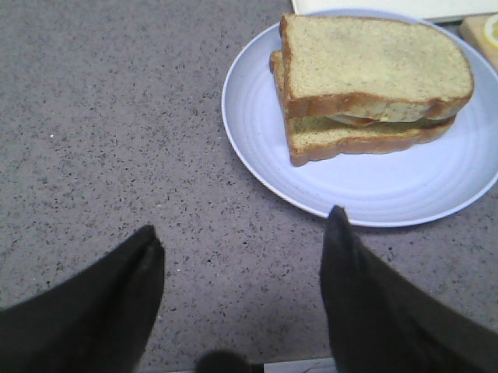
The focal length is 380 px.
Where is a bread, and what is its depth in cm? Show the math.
Location: (374, 69)
Endpoints: (284, 67), (472, 75)
Size in pixels = √((472 - 284)² + (75 - 67)²) = 188 px
Real size ≈ 14.0 cm
Distance from the camera = focal length × real size / size in pixels = 380 × 14.0 / 188 = 28.3 cm
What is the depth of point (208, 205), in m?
0.292
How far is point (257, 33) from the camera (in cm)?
39.6
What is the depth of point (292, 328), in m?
0.244
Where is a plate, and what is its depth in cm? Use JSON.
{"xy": [419, 184], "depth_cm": 29.1}
